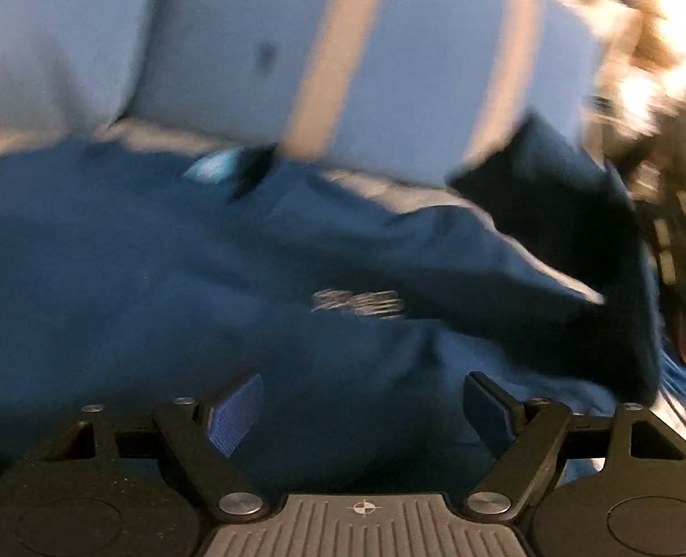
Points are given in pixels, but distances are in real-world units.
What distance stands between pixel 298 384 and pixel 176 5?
13.38 inches

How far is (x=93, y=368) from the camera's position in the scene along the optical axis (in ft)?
0.516

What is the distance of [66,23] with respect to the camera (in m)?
0.245

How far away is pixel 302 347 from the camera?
0.744 feet

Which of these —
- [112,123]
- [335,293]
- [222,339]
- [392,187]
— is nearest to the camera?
[222,339]

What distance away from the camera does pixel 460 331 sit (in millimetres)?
288

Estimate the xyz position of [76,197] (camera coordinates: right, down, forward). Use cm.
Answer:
(-17.4, -5.3, 22.7)

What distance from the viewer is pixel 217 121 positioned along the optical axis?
36.7 centimetres

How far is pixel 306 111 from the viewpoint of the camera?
1.254 feet

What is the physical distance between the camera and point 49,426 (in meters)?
0.128

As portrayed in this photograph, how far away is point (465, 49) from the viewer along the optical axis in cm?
39.4

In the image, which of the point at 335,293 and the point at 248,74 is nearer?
the point at 335,293

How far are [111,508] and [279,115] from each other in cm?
37.9

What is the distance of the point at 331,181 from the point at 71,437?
31.7cm

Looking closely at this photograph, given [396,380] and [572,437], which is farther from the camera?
[396,380]

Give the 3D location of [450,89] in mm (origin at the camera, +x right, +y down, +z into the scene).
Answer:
(115, -208, 413)

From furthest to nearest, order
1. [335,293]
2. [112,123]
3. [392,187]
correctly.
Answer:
[392,187]
[112,123]
[335,293]

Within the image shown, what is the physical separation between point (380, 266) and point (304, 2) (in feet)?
0.834

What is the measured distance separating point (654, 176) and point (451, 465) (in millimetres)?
571

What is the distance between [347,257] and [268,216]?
0.221 feet

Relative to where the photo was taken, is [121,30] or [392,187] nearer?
[121,30]

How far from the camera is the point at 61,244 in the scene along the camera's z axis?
0.193 metres

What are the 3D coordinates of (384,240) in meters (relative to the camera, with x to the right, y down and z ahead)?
(0.034, -0.032, 0.345)
